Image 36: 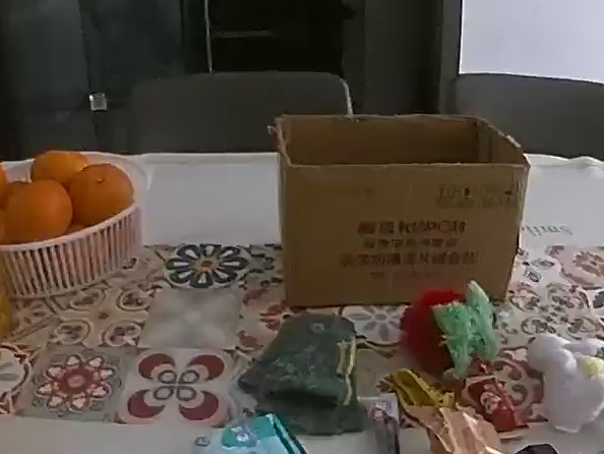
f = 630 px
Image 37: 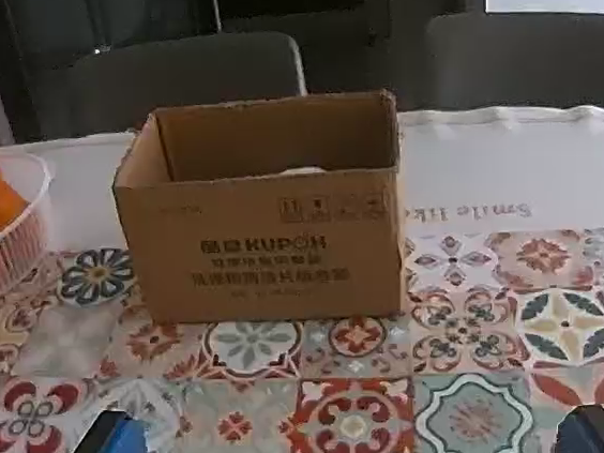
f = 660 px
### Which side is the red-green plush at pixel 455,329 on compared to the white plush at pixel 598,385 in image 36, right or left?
left

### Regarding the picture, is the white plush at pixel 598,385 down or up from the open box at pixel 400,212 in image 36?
down

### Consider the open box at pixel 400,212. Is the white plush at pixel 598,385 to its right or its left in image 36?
right

